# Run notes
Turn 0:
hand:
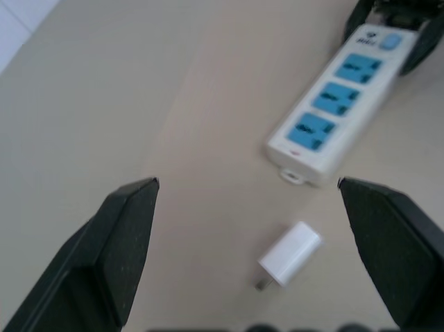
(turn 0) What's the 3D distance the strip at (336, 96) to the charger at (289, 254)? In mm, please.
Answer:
152 millimetres
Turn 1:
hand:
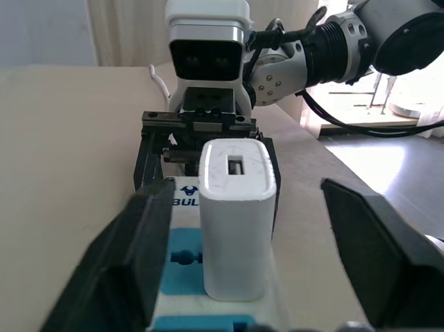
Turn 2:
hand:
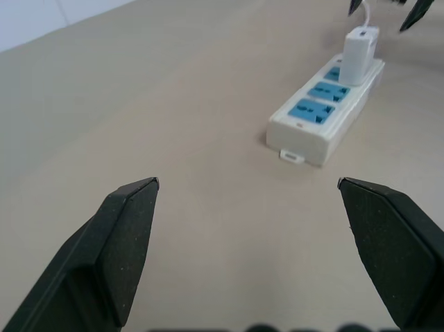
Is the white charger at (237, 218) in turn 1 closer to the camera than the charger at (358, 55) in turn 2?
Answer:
Yes
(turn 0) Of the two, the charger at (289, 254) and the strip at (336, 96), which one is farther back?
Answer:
The strip
